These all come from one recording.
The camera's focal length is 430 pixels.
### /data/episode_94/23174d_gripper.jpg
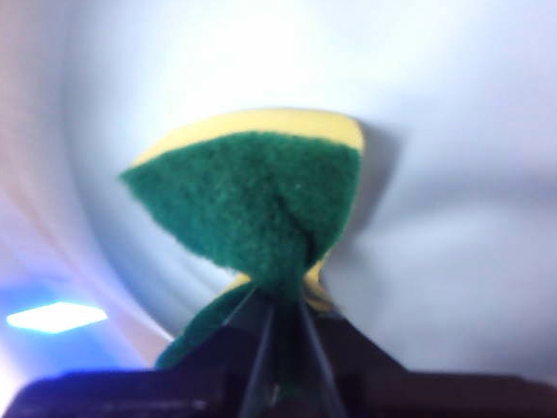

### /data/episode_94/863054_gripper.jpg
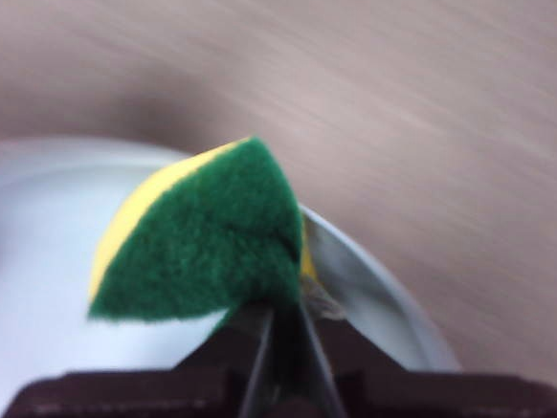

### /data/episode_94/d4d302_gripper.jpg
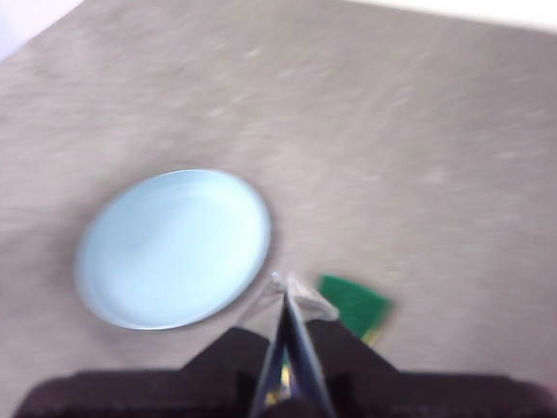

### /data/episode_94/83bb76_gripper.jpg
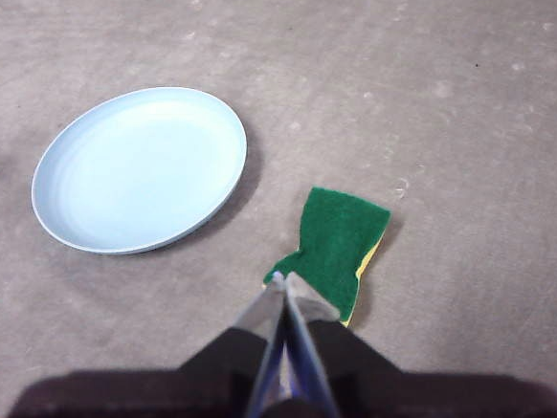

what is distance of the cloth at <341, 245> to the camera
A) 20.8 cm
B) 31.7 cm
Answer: B
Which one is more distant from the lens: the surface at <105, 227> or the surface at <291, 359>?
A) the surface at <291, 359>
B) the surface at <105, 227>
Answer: B
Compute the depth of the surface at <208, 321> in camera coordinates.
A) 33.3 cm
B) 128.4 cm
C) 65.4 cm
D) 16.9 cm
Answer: A
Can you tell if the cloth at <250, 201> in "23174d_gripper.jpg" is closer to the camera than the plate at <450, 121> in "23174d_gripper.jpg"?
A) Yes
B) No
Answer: A
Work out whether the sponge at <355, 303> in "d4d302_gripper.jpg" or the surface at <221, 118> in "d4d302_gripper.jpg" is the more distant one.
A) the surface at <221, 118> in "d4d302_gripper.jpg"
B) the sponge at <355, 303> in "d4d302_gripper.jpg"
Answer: A
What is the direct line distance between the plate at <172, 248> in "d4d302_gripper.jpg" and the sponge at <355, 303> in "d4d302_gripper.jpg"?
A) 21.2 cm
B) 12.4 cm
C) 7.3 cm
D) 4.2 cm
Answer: A
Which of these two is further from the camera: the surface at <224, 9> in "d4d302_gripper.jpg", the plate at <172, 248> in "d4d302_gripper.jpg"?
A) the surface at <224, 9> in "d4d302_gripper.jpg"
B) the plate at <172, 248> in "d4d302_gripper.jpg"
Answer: A
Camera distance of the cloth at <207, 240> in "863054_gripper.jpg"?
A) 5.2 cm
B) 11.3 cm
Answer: B
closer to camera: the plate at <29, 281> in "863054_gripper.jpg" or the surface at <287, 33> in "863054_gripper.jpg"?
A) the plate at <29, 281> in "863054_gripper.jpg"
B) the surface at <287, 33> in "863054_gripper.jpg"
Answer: A
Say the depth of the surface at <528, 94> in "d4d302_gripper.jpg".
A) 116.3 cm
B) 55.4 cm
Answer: B
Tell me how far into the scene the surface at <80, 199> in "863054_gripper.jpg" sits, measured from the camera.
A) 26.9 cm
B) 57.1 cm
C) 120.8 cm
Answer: A
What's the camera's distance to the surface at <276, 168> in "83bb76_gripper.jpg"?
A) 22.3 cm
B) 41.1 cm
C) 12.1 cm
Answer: B
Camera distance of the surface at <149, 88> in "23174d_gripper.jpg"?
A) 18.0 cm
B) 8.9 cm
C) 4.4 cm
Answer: A
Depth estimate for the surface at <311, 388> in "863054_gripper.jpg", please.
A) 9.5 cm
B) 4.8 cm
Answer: A
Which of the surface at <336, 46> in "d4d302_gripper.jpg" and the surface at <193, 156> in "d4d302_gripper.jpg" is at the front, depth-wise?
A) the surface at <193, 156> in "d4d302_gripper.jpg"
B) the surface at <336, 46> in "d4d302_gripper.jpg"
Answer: A
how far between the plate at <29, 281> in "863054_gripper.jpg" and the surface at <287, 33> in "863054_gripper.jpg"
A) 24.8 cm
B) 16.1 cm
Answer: A
